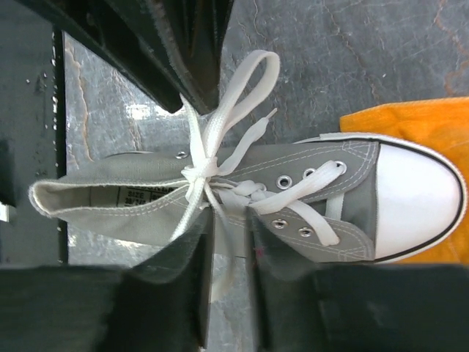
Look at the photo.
For 'the gripper does not have the shoe on its ___ side' to be inaccurate in the camera view, which word goes in the blank, right or left?
Right.

Pushing the white toe cap seen at (418,190) leftward: does that bring it nearer the image centre?
Yes.

If I nudge the shoe away from the white toe cap seen at (418,190), which way does it travel in the photo, left or right?
Left.

